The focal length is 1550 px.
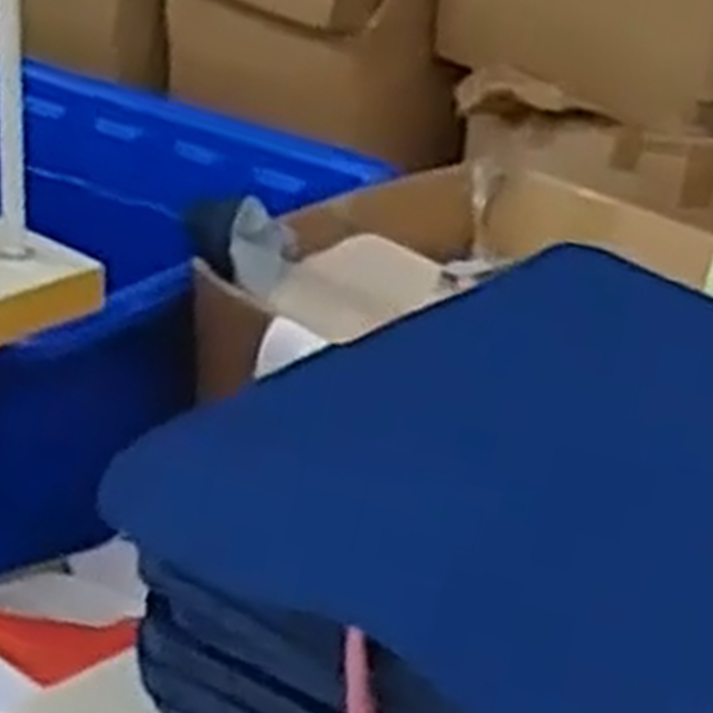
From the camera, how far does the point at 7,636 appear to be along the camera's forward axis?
1036 mm

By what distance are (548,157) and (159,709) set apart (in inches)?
82.26

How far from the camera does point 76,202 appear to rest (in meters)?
2.035

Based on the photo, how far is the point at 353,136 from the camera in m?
2.958

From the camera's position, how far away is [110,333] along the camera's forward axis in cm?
141.1

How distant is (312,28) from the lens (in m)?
2.828

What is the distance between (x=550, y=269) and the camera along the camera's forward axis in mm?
815

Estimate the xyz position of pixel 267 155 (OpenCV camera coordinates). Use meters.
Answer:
(-0.117, -0.263, 2.034)

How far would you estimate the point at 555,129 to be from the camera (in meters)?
2.633

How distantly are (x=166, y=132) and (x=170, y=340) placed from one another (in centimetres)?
61.7

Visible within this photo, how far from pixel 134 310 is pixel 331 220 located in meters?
0.264

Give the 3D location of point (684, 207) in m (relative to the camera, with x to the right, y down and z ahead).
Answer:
(0.545, -0.248, 2.578)

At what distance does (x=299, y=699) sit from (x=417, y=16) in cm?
236.0

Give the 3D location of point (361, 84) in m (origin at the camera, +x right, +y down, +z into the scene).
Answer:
(0.010, -0.512, 2.925)

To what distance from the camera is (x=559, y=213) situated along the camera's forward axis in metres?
1.657

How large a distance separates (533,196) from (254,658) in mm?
1118

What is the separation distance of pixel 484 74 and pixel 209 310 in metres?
1.326

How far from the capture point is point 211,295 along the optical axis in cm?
142.8
